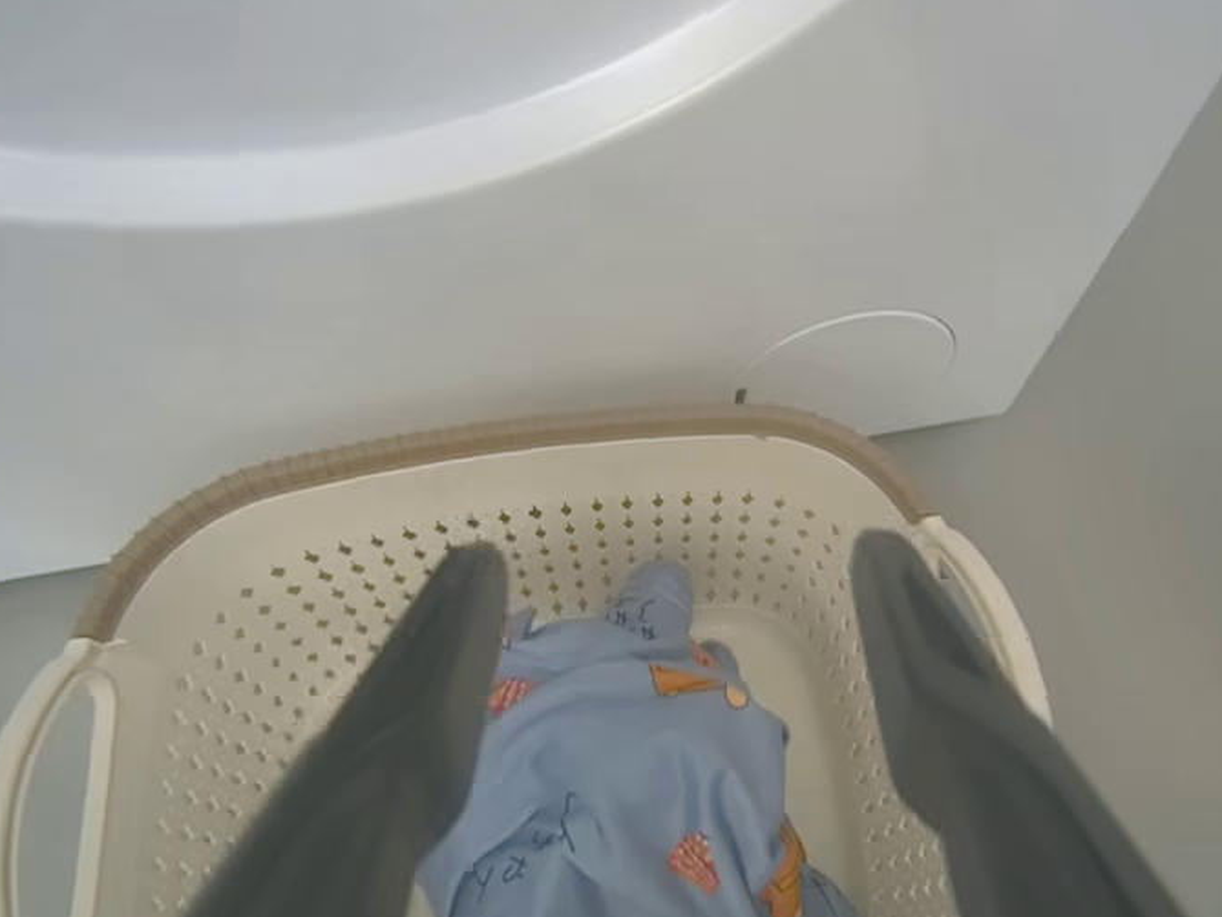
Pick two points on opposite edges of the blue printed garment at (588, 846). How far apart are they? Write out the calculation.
True span ≈ 11.3 cm
Endpoints: (433, 909), (782, 769)
Span in pixels = sqrt((782 - 433)^2 + (909 - 769)^2) = 376 px
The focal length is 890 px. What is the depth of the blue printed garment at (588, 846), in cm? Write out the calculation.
Distance from the camera = focal length * true span / span in pixels = 890 * 11.3 / 376 = 26.7 cm
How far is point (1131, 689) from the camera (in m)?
0.409
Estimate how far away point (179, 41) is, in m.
0.216
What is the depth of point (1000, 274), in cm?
35.4
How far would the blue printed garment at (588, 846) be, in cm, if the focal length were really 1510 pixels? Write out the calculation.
Distance from the camera = focal length * true span / span in pixels = 1510 * 11.3 / 376 = 45.4 cm
